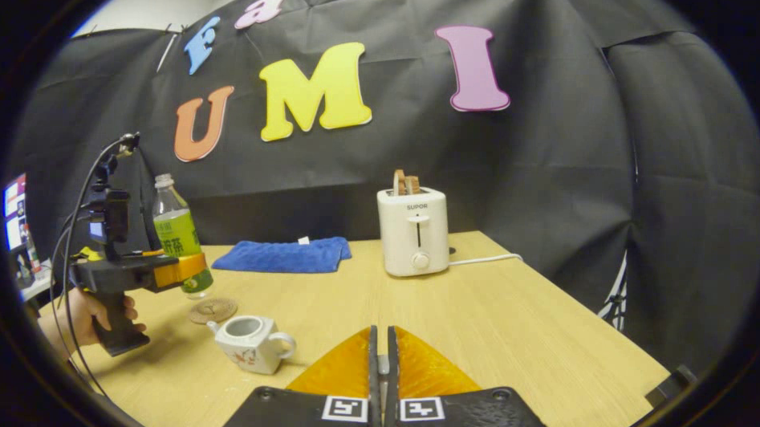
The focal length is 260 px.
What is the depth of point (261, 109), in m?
0.680
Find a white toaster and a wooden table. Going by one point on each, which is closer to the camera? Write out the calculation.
White toaster: pixel (414, 233), depth ≈ 44.3 cm
Wooden table: pixel (511, 337), depth ≈ 24.5 cm
Comparison: 24.5 < 44.3
Closer: wooden table
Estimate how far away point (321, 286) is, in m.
0.448
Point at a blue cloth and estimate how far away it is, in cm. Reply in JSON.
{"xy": [283, 255], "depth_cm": 59.0}
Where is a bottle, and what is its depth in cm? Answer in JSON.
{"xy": [179, 237], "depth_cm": 24.9}
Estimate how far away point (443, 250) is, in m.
0.457
